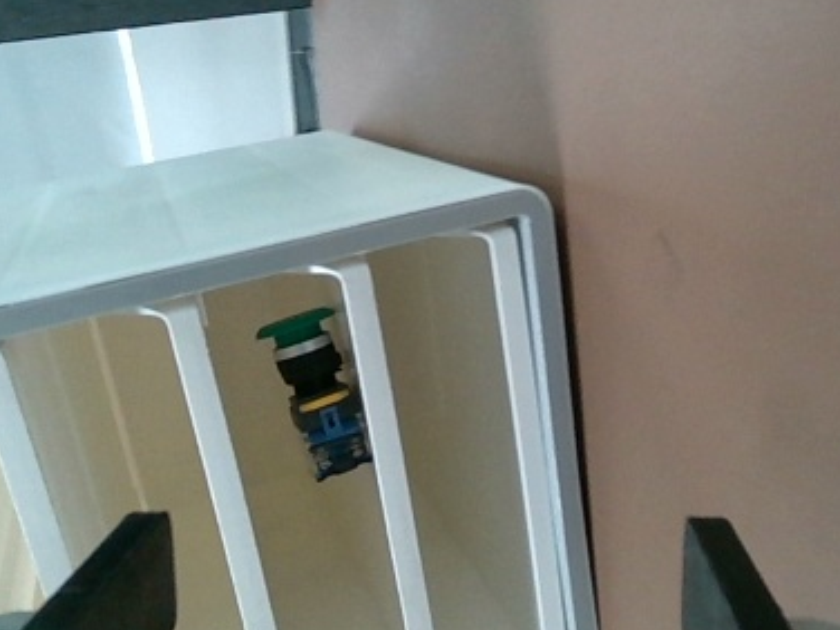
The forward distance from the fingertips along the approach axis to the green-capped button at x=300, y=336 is 25.0 centimetres.
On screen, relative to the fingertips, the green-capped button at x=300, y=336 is higher.
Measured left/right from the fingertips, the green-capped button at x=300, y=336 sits 7.7 centimetres to the left.
